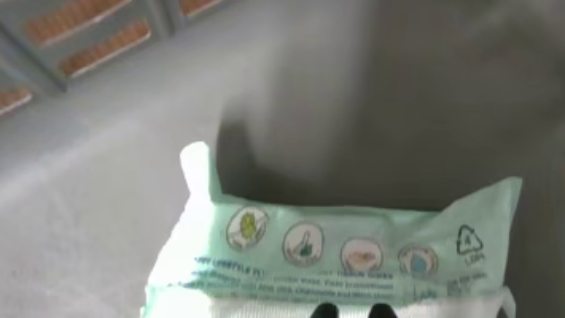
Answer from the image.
Depth to the spot at column 124, row 21, please. In centimetres, please. Number only.
Answer:
14.1
Depth to the spot at column 199, row 169, please. In centimetres, please. Number only.
Answer:
14.4
Depth to the spot at column 62, row 96, please. In centimetres, please. Number only.
Answer:
15.9
